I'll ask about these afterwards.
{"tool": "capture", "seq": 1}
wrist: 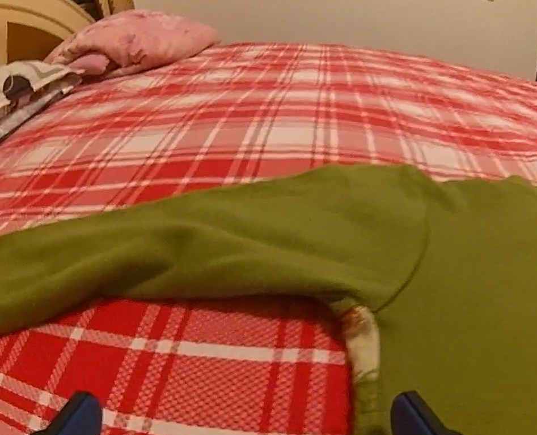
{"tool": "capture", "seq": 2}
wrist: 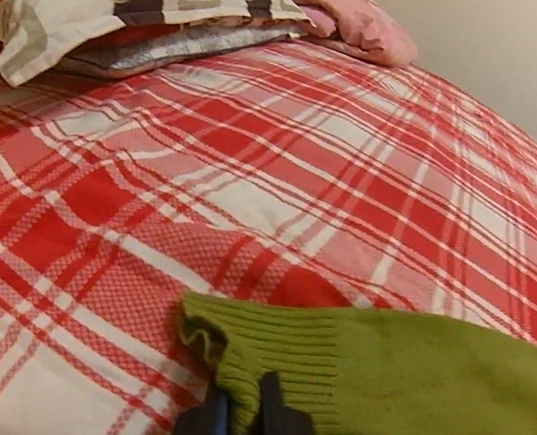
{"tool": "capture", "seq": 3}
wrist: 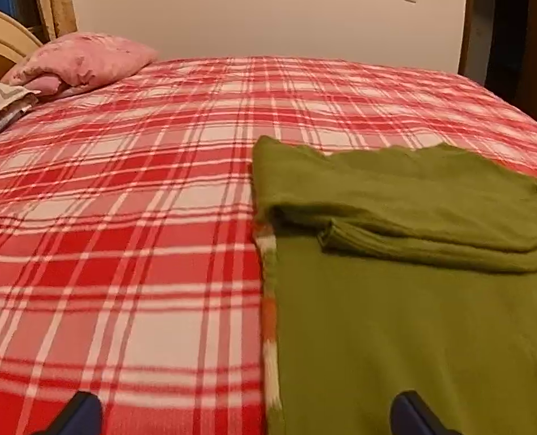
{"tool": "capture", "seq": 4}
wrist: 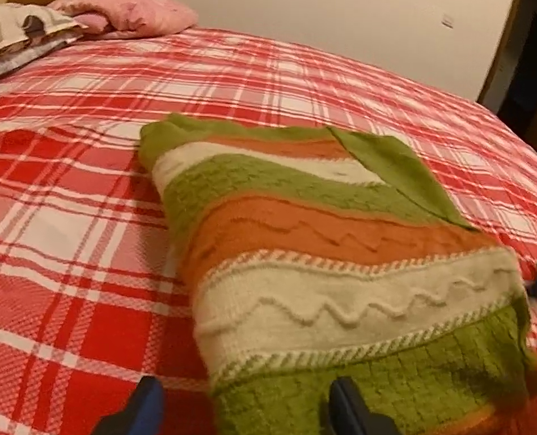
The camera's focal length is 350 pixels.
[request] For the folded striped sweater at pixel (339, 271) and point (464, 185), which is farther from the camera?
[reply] Point (464, 185) sits farther back.
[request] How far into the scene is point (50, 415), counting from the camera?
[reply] It's roughly 10.6 cm from the lens.
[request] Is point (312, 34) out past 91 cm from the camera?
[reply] Yes.
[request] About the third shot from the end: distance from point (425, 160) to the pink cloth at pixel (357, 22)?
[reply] ~56.1 cm
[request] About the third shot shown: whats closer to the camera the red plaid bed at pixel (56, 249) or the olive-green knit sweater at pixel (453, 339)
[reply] I'd say the olive-green knit sweater.
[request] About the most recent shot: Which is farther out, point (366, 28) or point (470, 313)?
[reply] It would be point (366, 28).
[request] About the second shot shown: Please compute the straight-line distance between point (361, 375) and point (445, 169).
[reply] Roughly 28.1 cm.
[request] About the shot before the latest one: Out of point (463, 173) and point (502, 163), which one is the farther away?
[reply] That would be point (502, 163).
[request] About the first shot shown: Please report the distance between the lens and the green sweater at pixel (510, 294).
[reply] Looks like 16.6 cm.
